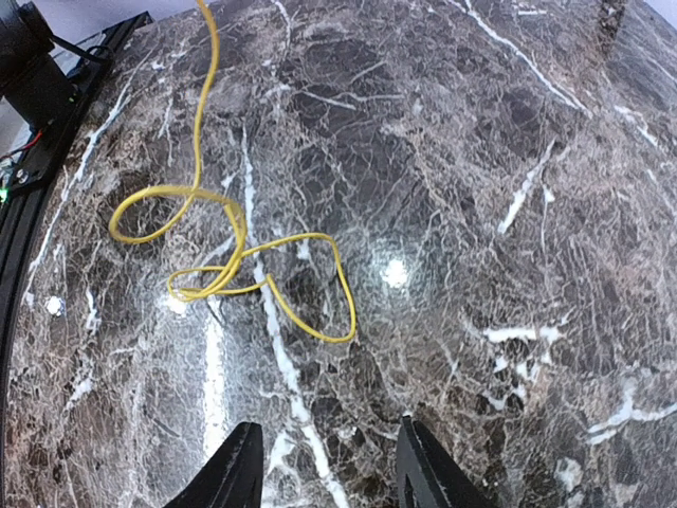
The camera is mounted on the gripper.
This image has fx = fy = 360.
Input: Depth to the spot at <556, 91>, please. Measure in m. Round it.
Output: 0.21m
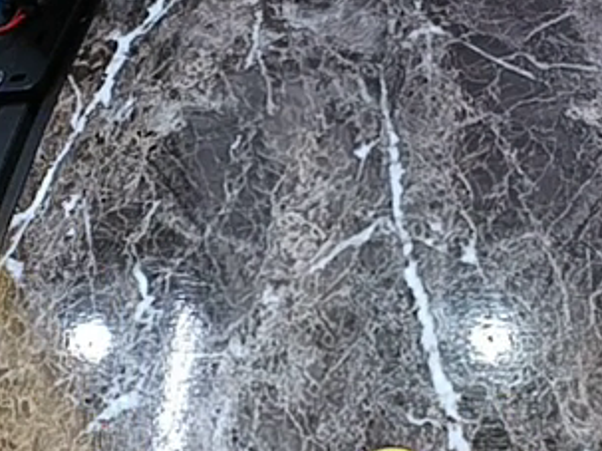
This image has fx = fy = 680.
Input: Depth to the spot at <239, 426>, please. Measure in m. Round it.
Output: 0.25m
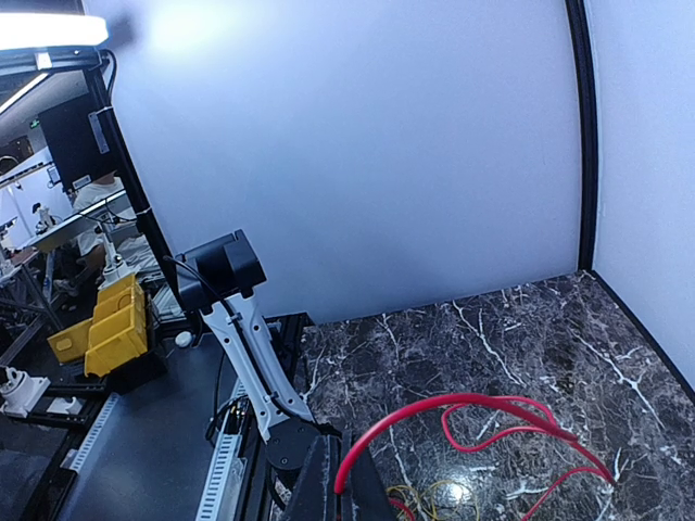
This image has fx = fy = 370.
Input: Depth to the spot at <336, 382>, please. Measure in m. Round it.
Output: 0.69m
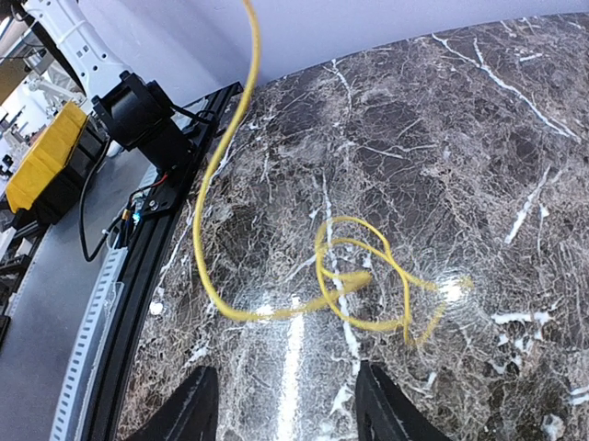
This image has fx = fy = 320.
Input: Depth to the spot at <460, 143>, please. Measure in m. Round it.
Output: 0.24m
